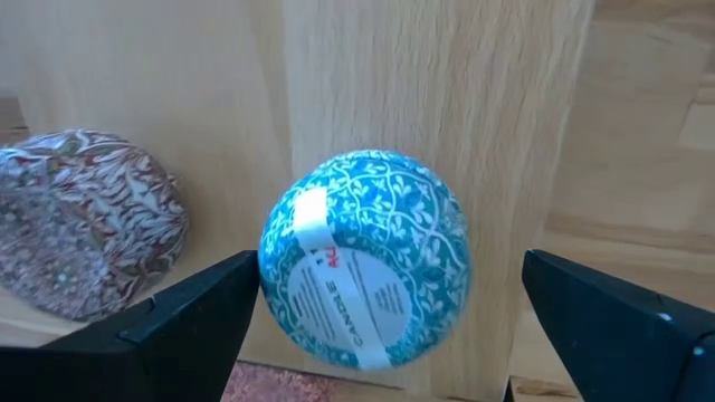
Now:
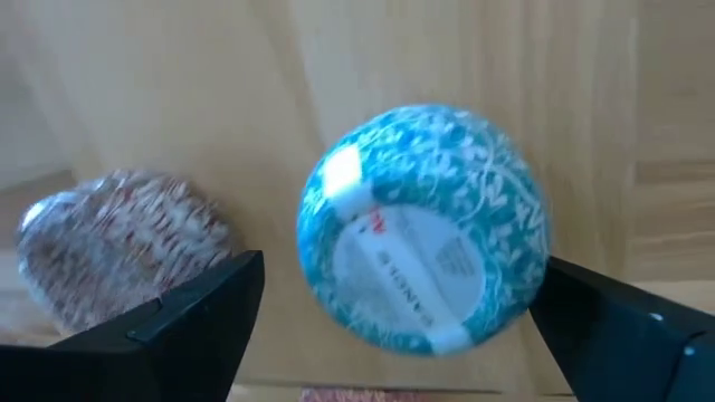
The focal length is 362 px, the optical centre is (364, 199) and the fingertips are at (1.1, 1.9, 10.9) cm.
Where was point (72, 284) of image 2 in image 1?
[9, 236]
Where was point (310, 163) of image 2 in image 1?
[273, 167]
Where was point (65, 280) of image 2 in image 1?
[3, 231]
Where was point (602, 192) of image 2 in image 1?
[516, 244]
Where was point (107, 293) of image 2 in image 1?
[50, 250]
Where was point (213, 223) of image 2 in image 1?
[170, 201]
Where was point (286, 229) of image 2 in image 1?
[238, 214]
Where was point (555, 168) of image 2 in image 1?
[484, 219]
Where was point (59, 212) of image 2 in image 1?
[15, 165]
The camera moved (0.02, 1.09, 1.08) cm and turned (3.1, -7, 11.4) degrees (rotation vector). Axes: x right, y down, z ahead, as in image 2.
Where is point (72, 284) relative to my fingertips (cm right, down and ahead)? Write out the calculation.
Same point in image 1: (9, 236)
Lens distortion: small
With the camera's turn undone = (9, 236) rotated by (-3.1, 7, -11.4) degrees = (98, 310)
Shift in x = 98 − 72 = 26 px
Pixels from centre = 98 − 364 = -266 px
Depth = (focal length × move right − pixels from centre × move ahead) ÷ shift = (362 × 0.02 − (-266) × 1.08) ÷ 26 = (7.24 − (-287.28)) ÷ 26 = 294.52 ÷ 26 = 11.3 cm
Right of the camera ≈ -9.3 cm
Down from the camera ≈ 2.7 cm
From the fingertips = (right, down, depth) − fingertips = (-9.3, 2.7, 11.3) − (1.1, 1.9, 10.9) = (-10.4, 0.8, 0.4) cm
Between the fingers? no
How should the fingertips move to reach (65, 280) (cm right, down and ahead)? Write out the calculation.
Same point in image 1: (3, 231)
Lens distortion: small
With the camera's turn undone = (3, 231) rotated by (-3.1, 7, -11.4) degrees = (92, 307)
Shift in x = 92 − 65 = 27 px
Pixels from centre = 92 − 364 = -272 px
Depth = (focal length × move right − pixels from centre × move ahead) ÷ shift = (362 × 0.02 − (-272) × 1.08) ÷ 27 = (7.24 − (-293.76)) ÷ 27 = 301 ÷ 27 = 11.1 cm
Right of the camera = (x − centre x) × depth ÷ focal length = (65 − 364) × 11.1 ÷ 362 = -9.2 cm
Down from the camera = (y − centre y) × depth ÷ focal length = (280 − 199) × 11.1 ÷ 362 = 2.5 cm
From the fingertips = (right, down, depth) − fingertips = (-9.2, 2.5, 11.1) − (1.1, 1.9, 10.9) = (-10.3, 0.6, 0.2) cm
Between the fingers? no
